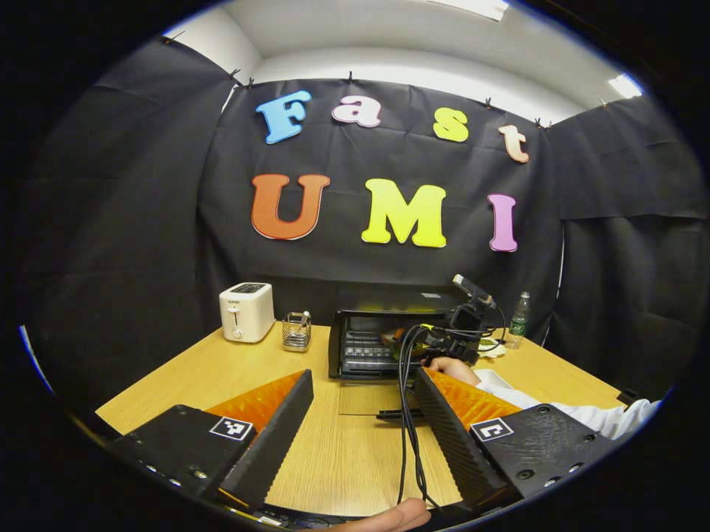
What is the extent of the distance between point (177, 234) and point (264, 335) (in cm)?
52.9

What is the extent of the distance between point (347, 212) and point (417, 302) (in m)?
0.490

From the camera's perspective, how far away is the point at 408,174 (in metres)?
0.876

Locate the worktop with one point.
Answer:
[342,458]

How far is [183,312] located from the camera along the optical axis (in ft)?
2.345

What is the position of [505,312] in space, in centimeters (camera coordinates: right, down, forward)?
(65.7, 23.2, 86.5)

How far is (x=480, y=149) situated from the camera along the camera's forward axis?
0.868 metres

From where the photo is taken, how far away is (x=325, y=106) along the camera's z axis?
833 mm

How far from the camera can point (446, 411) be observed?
0.085 m

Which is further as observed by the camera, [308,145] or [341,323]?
[308,145]

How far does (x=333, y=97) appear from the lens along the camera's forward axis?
2.727ft

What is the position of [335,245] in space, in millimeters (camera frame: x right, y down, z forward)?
(-71, -84, 850)

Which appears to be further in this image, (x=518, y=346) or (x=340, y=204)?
(x=340, y=204)

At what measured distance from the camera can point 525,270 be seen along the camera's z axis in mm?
852

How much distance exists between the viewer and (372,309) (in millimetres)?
443

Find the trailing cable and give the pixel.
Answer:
[405, 413]

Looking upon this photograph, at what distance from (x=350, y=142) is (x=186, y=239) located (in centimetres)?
77.3

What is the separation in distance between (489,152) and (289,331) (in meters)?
1.163
